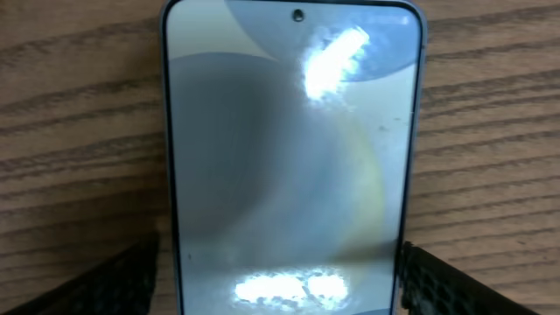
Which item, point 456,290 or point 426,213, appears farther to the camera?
point 426,213

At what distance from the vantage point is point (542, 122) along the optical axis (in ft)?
0.334

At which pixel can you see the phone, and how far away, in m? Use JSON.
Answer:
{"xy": [289, 175], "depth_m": 0.086}

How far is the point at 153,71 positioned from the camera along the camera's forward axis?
0.281ft

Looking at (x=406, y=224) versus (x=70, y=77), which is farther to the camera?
(x=406, y=224)

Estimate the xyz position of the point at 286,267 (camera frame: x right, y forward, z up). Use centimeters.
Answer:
(0.2, 9.3, -3.6)

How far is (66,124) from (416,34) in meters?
0.108

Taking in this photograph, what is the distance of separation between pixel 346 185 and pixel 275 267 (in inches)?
1.38

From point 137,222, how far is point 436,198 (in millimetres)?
105

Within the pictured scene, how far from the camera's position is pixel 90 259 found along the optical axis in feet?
0.314

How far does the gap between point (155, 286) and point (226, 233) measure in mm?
36

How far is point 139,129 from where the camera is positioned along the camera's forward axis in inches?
3.50

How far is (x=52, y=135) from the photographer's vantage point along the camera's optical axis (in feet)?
0.285

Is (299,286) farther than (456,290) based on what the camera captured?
Yes

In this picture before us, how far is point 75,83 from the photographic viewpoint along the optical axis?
85mm

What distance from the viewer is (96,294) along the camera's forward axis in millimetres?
66

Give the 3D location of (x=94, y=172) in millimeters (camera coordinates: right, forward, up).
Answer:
(-60, 90, -5)

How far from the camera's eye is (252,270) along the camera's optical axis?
9.2 cm
